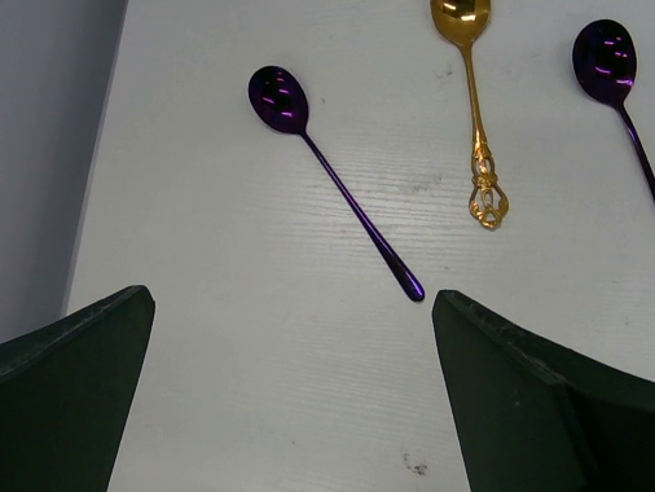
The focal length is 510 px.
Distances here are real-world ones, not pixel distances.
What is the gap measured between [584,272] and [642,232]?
44mm

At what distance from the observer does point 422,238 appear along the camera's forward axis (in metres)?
0.351

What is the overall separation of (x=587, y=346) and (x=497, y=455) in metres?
0.249

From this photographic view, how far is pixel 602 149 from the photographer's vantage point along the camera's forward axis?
33.7 centimetres

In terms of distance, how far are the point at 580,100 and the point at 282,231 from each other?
0.225 m

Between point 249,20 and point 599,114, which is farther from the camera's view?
point 249,20

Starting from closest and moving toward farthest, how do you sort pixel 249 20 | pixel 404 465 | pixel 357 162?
1. pixel 404 465
2. pixel 357 162
3. pixel 249 20

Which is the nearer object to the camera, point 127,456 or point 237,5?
point 127,456

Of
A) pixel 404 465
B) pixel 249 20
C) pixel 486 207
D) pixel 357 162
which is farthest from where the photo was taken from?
pixel 249 20

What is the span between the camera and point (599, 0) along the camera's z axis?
1.172 ft

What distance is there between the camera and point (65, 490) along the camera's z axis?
9.9 cm

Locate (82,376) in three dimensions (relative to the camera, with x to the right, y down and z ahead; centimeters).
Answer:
(-5.2, 2.8, 10.5)

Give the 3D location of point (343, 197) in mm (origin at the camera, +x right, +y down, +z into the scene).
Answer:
(12, -35, 369)

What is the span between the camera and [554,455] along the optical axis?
0.079m

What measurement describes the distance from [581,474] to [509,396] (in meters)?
0.026

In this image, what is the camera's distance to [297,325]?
357 millimetres

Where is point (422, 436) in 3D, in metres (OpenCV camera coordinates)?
(0.060, 0.122, 0.325)

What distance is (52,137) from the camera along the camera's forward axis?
420 millimetres

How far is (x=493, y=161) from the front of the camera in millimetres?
351

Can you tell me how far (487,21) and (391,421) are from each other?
0.288 m

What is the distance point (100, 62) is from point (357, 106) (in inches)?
9.89

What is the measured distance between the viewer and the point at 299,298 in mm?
360

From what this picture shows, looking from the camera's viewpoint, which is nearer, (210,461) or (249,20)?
(210,461)
